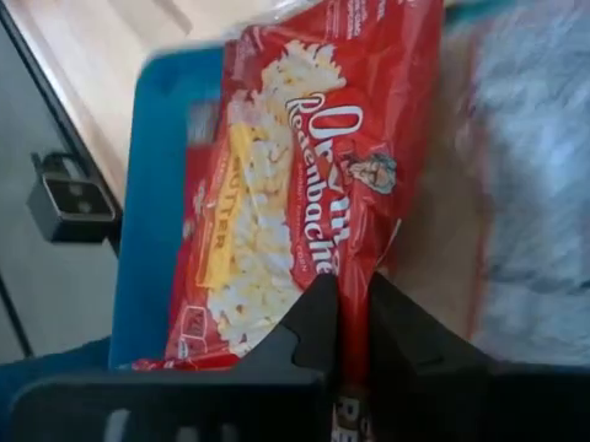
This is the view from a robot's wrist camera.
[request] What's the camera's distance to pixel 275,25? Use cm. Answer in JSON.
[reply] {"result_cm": 14.3}
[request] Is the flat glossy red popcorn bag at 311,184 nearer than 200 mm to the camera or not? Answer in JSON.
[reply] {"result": true}
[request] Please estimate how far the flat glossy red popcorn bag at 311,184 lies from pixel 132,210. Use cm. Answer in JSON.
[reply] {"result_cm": 14.4}
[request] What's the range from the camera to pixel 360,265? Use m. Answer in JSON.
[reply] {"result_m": 0.093}
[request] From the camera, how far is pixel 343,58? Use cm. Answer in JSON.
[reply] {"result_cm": 12.1}
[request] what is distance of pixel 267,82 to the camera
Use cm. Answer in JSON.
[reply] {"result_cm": 14.2}
